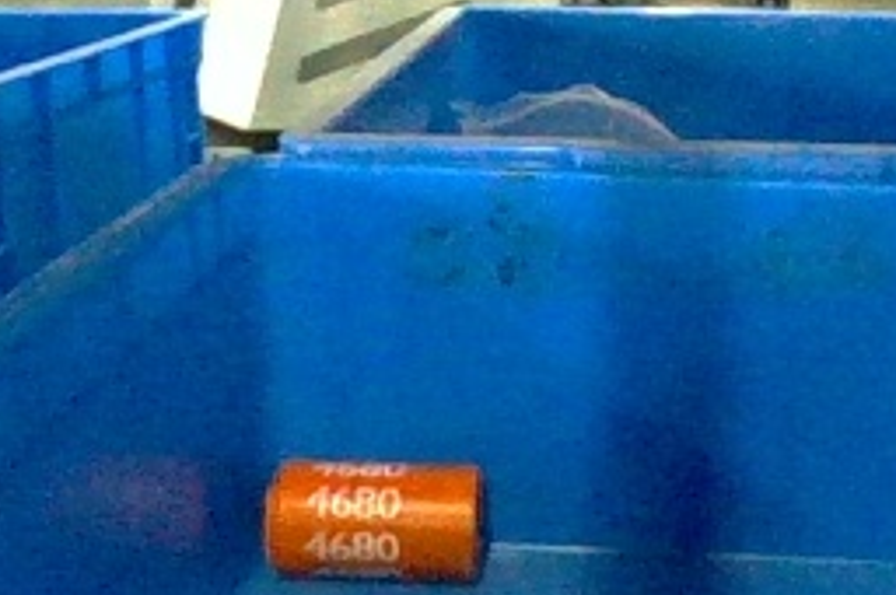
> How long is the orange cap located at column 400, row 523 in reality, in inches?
It comes to about 3.1in.
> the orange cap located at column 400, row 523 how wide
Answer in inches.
roughly 1.6in
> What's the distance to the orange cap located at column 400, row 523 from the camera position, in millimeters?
Its depth is about 520mm.
